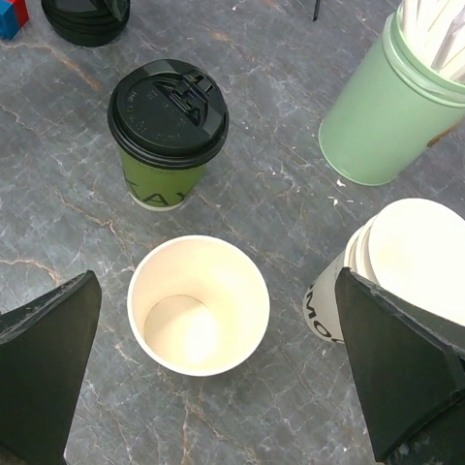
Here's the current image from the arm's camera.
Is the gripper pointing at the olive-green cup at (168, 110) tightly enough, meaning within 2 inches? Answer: No.
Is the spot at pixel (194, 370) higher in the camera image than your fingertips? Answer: No.
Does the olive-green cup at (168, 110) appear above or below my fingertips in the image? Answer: Above.
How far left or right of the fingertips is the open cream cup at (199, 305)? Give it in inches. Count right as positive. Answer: -0.7
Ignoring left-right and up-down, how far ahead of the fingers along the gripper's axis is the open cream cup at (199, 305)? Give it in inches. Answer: 4.0
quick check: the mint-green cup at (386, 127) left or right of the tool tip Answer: right
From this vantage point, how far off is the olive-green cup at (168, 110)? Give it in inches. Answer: 11.9
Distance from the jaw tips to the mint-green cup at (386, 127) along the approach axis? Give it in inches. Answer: 9.4
